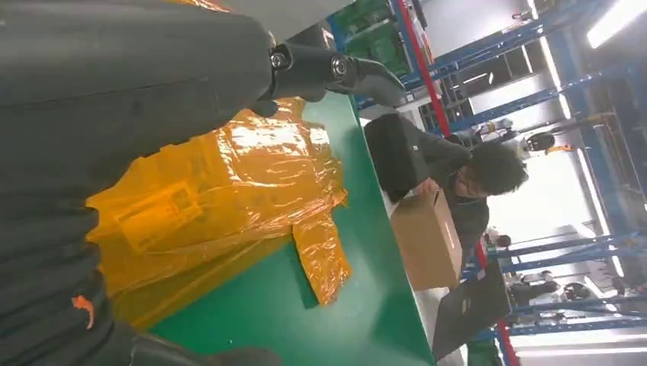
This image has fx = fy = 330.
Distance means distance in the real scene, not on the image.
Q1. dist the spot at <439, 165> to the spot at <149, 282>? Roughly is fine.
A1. 1.24 metres

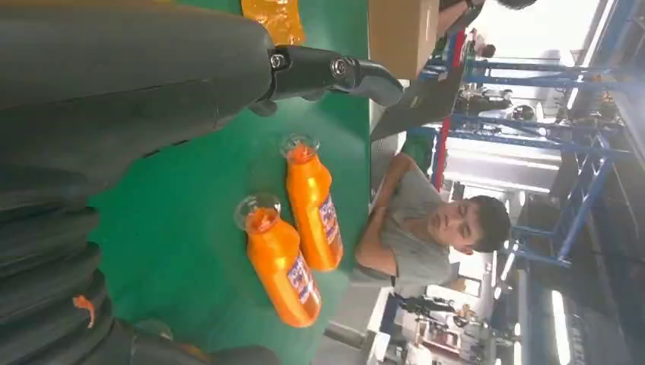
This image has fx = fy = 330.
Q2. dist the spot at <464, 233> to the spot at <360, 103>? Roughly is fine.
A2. 0.47 metres

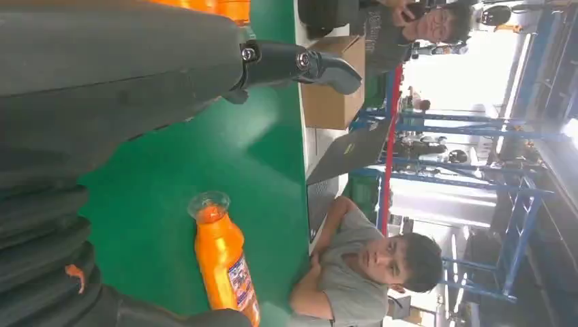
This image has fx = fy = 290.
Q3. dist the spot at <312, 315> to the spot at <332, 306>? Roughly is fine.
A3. 0.07 metres

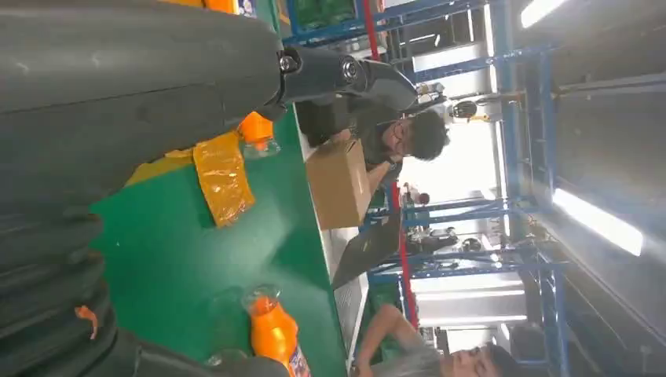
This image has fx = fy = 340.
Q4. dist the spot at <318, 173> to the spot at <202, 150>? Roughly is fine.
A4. 0.47 metres

